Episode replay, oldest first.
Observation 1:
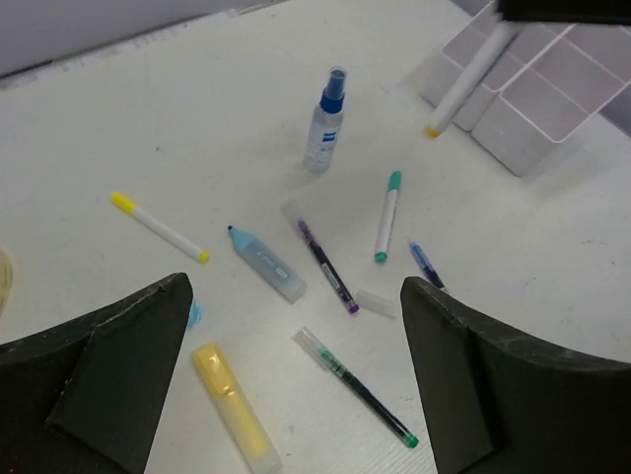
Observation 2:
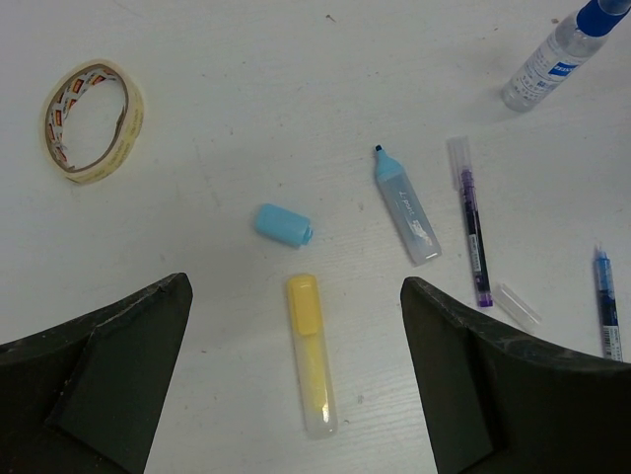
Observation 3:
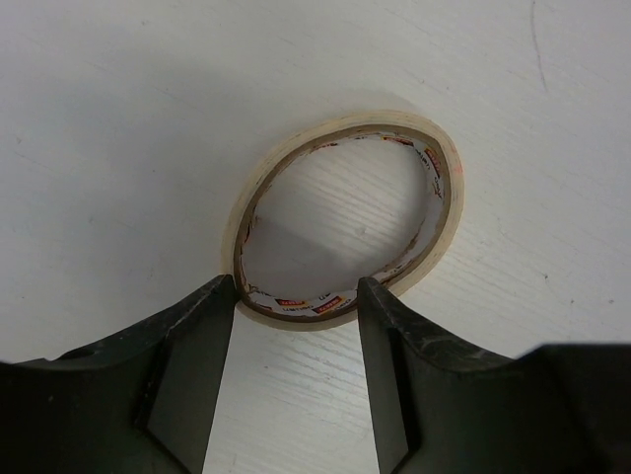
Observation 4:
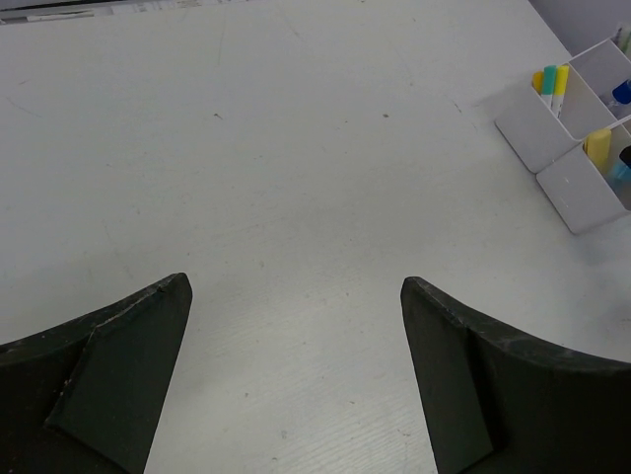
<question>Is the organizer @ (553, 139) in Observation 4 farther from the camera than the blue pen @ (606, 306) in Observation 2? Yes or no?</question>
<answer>Yes.</answer>
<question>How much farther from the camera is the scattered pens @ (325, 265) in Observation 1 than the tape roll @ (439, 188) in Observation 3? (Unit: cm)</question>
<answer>23.1 cm.</answer>
